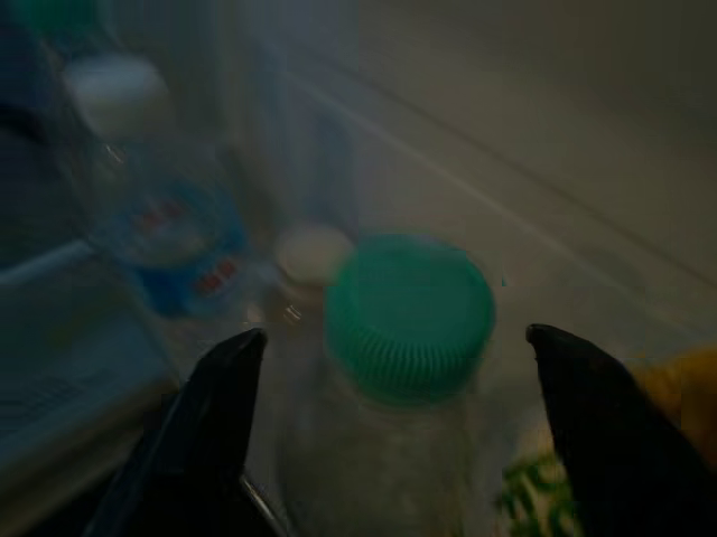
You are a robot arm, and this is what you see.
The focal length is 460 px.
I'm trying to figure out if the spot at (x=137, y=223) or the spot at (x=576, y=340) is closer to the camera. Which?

the spot at (x=576, y=340)

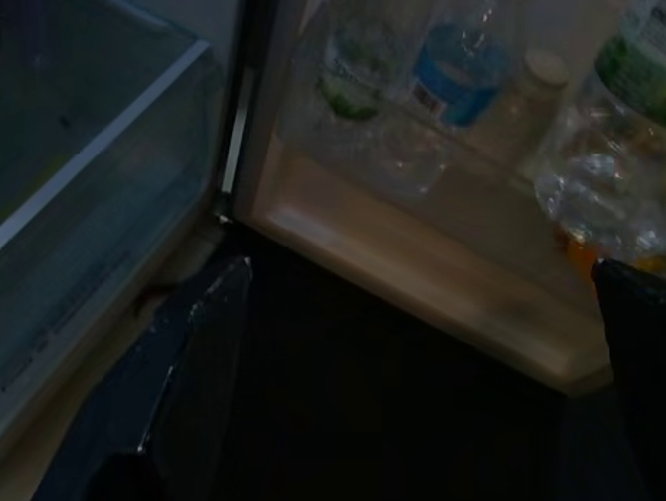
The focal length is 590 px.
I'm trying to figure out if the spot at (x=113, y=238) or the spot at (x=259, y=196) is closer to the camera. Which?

the spot at (x=113, y=238)

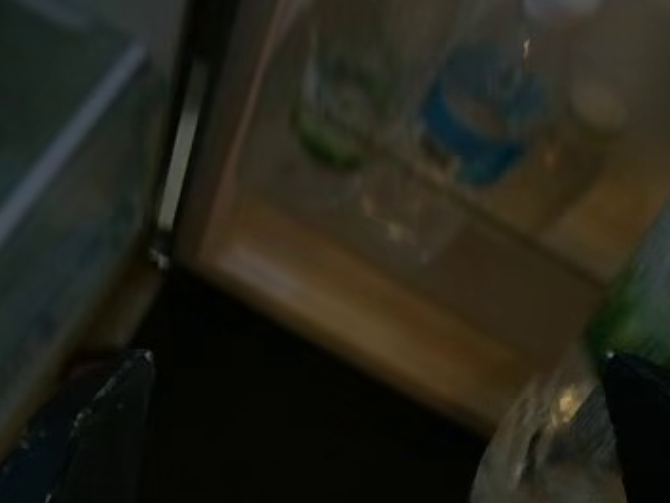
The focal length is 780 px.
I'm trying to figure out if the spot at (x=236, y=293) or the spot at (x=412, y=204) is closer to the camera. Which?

the spot at (x=412, y=204)

